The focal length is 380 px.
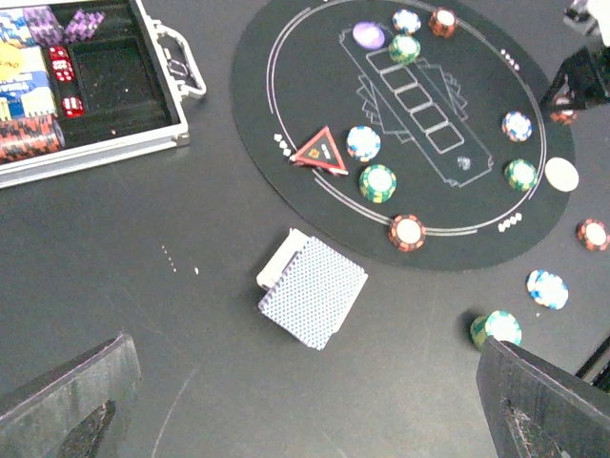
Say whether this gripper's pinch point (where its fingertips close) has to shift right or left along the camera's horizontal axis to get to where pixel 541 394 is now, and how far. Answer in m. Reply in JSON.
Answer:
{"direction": "right", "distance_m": 0.046}

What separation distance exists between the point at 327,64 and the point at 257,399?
0.415 m

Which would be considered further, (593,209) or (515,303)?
(593,209)

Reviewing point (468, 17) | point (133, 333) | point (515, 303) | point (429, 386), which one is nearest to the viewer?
point (133, 333)

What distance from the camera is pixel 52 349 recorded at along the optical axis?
0.319m

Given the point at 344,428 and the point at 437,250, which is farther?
the point at 437,250

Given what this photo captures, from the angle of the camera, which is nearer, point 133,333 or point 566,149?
point 133,333

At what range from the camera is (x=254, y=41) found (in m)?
0.490

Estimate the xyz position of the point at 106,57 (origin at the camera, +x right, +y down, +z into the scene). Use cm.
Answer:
(-23.2, -20.2, 42.9)

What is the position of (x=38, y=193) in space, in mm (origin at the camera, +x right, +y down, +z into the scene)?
(-265, -38, 367)

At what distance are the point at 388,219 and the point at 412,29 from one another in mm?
315

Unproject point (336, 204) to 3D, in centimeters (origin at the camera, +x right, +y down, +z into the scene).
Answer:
(3.5, -3.1, 42.1)

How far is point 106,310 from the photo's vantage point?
1.110 feet

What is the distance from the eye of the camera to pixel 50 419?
63 mm

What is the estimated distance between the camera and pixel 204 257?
0.373 metres

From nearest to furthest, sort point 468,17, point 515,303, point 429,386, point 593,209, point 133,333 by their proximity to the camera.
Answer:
point 133,333, point 429,386, point 515,303, point 593,209, point 468,17

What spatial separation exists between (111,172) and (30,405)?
1.227 feet

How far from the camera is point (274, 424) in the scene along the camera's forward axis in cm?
32.8

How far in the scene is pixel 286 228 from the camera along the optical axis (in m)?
0.401

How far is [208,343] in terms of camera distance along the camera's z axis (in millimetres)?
344

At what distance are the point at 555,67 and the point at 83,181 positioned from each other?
0.694 meters

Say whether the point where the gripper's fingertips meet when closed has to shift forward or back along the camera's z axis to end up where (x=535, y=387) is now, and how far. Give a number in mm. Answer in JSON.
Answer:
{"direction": "back", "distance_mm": 21}

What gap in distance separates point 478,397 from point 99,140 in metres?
0.468

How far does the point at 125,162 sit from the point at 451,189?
14.85 inches

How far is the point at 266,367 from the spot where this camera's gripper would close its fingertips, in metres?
0.268

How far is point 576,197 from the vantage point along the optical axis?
1.621ft

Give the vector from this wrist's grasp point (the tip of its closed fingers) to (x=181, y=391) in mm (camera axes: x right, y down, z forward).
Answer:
(-109, 107, 229)
